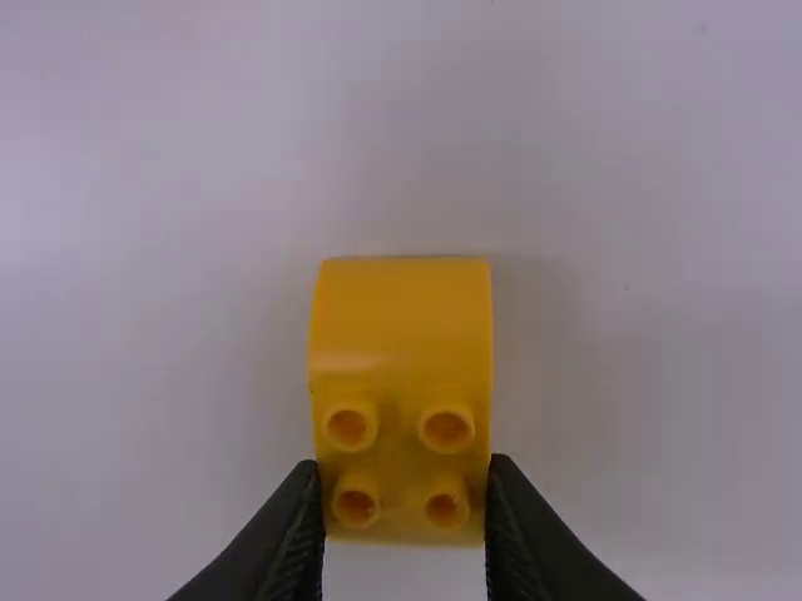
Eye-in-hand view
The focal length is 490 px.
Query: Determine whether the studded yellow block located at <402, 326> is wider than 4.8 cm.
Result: No.
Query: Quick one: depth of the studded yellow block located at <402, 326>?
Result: 8.2 cm.
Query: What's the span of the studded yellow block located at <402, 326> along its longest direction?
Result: 5.2 cm.
